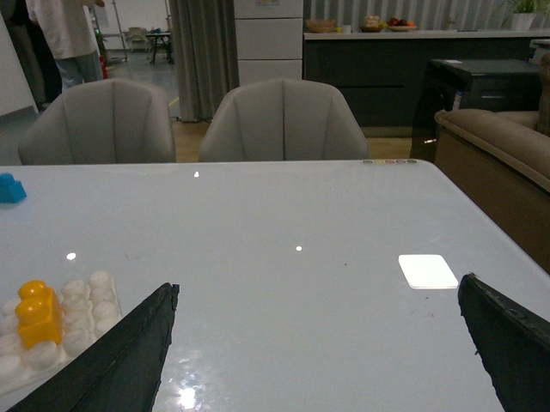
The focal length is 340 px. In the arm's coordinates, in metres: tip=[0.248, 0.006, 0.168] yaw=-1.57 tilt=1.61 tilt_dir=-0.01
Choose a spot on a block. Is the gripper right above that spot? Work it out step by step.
Block: pixel (37, 313)
Going straight down, the gripper lands: below the picture
Offset right in the picture ≈ -0.266 m
Offset up in the picture ≈ 0.188 m
Picture right, in the arm's axes = (cos(yaw), sin(yaw)) = (cos(-1.57), sin(-1.57)) = (0.001, -1.000)
Picture up, in the arm's axes = (-sin(yaw), cos(yaw)) = (1.000, 0.001)
Move = offset right × picture right + offset up × picture up = -0.266 × (0.001, -1.000) + 0.188 × (1.000, 0.001) = (0.188, 0.266) m
New position = tip + move = (0.248, 0.006) + (0.188, 0.266) = (0.436, 0.272) m
Distance to move = √(0.188² + 0.266²) = 0.326 m
Lined up (within 0.02 m)? 0.326 ≥ 0.02, so no
